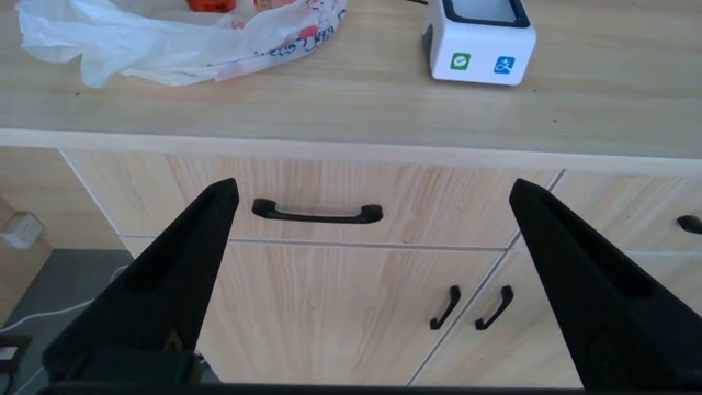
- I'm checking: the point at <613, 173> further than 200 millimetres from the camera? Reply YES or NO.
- YES
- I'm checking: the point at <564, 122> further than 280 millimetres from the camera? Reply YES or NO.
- YES
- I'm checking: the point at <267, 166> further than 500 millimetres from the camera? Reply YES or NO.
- NO
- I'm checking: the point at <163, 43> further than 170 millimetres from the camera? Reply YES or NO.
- YES
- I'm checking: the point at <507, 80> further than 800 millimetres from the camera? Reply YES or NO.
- NO
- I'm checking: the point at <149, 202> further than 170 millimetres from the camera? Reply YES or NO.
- YES
